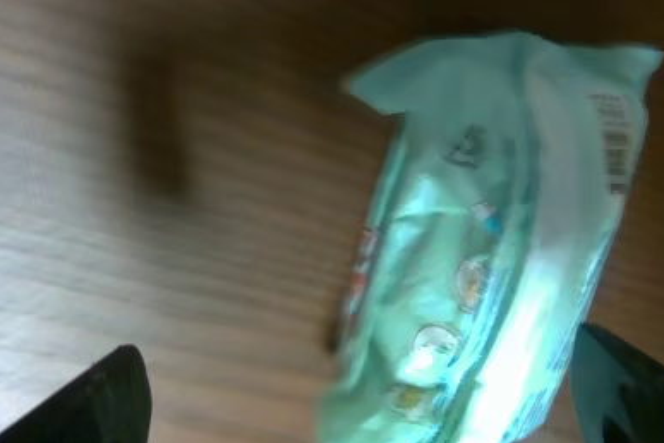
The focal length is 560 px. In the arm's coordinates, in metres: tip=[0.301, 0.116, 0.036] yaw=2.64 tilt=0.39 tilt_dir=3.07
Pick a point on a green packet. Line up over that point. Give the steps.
Green packet: at (496, 208)
Where the gripper would land: (277, 272)
Gap right in the picture ≈ 0.037 m
Gap up in the picture ≈ 0.024 m
Picture right, in the arm's axes = (cos(yaw), sin(yaw)) = (cos(2.64), sin(2.64)) = (-0.877, 0.481)
Picture up, in the arm's axes = (-sin(yaw), cos(yaw)) = (-0.481, -0.877)
Move = gap right × picture right + gap up × picture up = 0.037 × (-0.877, 0.481) + 0.024 × (-0.481, -0.877) = (-0.044, -0.003) m
Target = tip + move = (0.301, 0.116) + (-0.044, -0.003) = (0.257, 0.113) m
Distance to move = √((-0.044)² + (-0.003)²) = 0.044 m
Lined up before moving (within 0.02 m)? 0.044 ≥ 0.02, so no
